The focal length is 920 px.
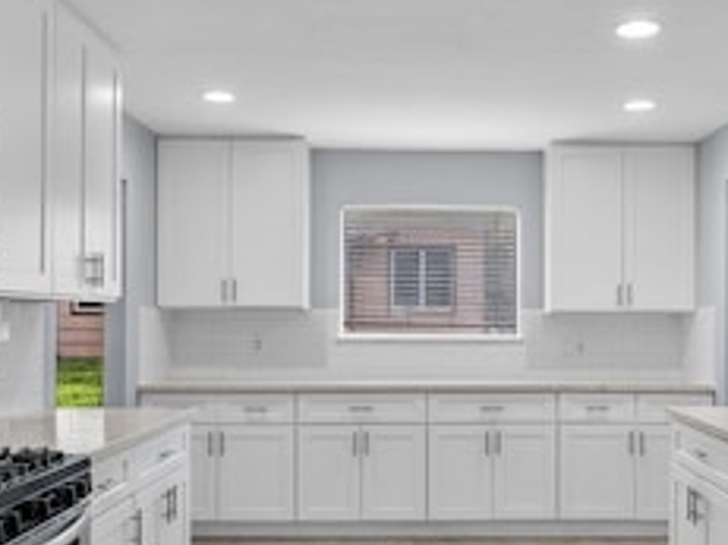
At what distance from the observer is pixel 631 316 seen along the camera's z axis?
5.88 metres

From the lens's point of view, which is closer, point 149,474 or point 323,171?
point 149,474

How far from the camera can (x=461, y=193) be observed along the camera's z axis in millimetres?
6023

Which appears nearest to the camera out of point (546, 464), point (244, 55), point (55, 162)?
point (55, 162)

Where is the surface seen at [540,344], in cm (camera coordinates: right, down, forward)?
(117, 48, 591)

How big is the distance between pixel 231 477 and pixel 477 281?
6.64 feet

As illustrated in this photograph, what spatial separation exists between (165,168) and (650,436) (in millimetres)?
3304

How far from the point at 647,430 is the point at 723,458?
83.4 inches

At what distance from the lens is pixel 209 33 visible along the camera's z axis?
3.65m

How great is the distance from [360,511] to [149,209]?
2179mm

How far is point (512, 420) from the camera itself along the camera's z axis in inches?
204

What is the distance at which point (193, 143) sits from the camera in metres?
5.74

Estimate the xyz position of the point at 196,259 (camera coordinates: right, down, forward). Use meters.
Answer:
(-0.99, -0.07, 5.68)

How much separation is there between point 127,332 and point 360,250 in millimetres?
1621

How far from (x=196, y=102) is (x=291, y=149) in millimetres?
966

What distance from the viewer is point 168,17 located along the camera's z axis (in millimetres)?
3459

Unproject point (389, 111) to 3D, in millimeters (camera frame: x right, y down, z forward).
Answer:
(149, -843, 4913)

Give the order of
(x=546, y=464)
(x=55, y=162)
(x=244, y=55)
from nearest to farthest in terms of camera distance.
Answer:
(x=55, y=162) < (x=244, y=55) < (x=546, y=464)

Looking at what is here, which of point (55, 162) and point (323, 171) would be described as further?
point (323, 171)

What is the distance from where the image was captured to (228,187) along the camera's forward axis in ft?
18.7

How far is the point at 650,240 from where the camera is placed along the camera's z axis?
18.3 ft

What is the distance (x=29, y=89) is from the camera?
3.01 meters

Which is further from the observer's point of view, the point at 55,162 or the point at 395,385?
the point at 395,385
